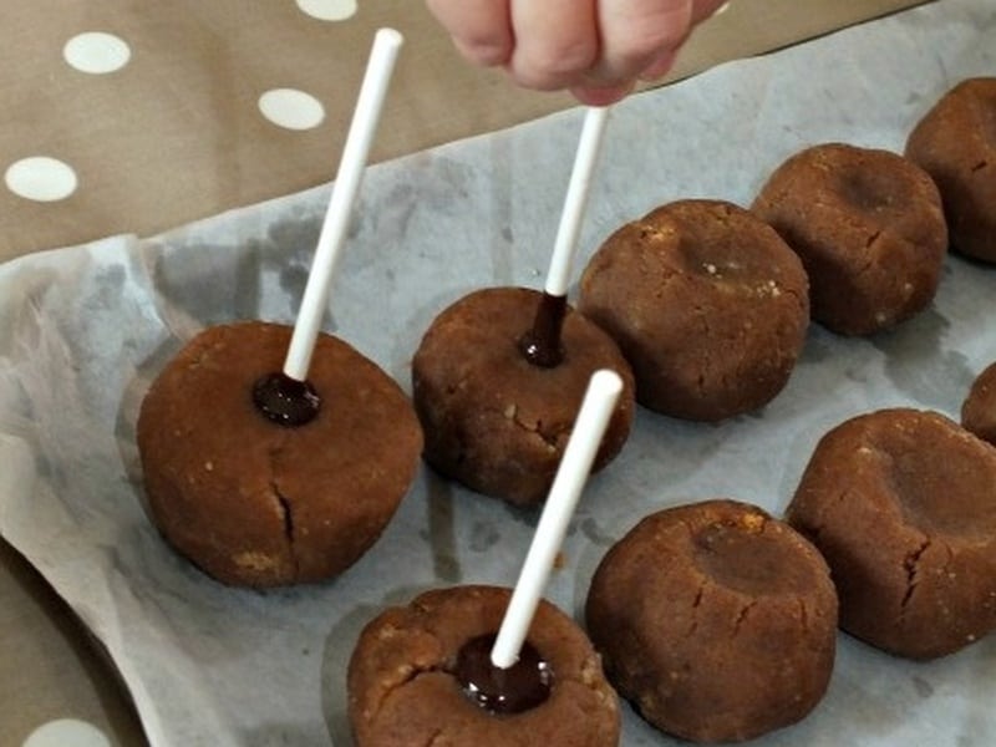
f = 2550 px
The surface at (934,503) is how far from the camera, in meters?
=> I'd estimate 0.43 m.
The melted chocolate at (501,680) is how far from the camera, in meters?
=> I'd estimate 0.38 m.
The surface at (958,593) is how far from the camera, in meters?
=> I'd estimate 0.42 m.
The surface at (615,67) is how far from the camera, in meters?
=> I'd estimate 0.34 m.
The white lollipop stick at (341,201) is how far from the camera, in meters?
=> I'd estimate 0.39 m.
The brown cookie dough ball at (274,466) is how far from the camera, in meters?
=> I'd estimate 0.40 m.
